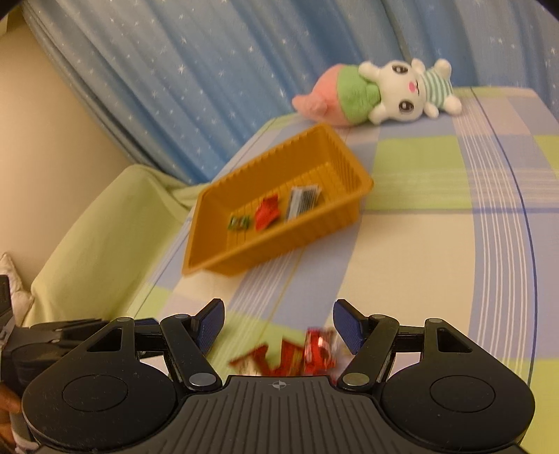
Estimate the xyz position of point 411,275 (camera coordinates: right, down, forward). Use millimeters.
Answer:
(140, 35, 250)

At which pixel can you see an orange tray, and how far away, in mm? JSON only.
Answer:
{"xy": [363, 181], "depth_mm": 280}

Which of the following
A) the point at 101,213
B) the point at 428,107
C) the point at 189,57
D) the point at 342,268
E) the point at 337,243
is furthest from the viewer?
the point at 101,213

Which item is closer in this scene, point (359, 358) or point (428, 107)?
point (359, 358)

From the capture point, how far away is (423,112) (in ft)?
1.382

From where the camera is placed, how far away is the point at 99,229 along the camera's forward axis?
1.097m

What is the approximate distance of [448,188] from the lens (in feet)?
0.948

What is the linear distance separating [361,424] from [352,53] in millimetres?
851

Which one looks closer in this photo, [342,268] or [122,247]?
[342,268]

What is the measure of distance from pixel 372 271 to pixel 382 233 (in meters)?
0.055

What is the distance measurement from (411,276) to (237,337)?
0.217 metres

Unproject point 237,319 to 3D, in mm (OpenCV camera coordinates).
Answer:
(-55, 101, 331)

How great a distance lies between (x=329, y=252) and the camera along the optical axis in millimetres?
329

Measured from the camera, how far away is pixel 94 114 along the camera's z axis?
1119 millimetres

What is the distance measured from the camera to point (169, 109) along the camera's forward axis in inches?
40.27

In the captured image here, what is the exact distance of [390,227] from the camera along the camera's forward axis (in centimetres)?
30.4

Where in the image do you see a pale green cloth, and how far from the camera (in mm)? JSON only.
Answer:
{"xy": [91, 238], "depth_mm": 1064}

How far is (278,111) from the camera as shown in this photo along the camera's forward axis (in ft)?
2.671

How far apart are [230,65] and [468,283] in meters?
0.884
